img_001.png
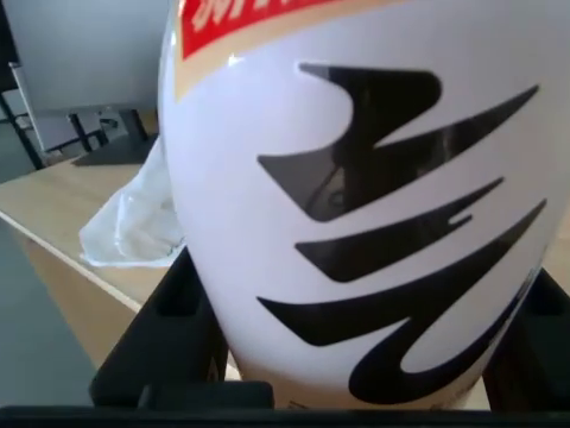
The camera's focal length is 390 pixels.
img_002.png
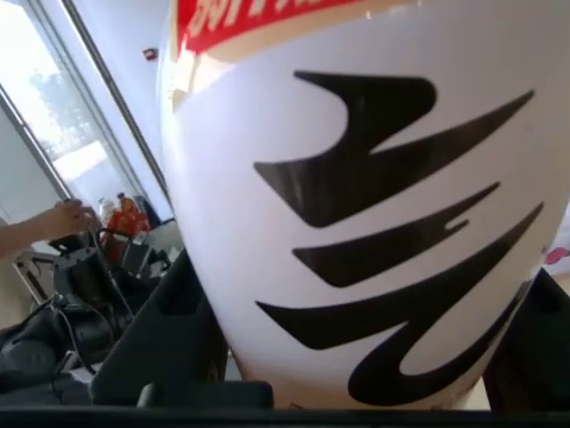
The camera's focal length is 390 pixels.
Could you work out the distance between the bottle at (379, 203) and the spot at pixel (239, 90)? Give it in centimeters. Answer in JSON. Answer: {"value_cm": 2.4}
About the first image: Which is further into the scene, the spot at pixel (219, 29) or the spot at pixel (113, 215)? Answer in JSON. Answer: {"value": "spot at pixel (113, 215)"}
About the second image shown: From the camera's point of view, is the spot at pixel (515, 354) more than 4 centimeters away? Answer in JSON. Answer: {"value": true}
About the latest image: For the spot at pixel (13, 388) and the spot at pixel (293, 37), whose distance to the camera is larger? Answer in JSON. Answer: {"value": "spot at pixel (13, 388)"}
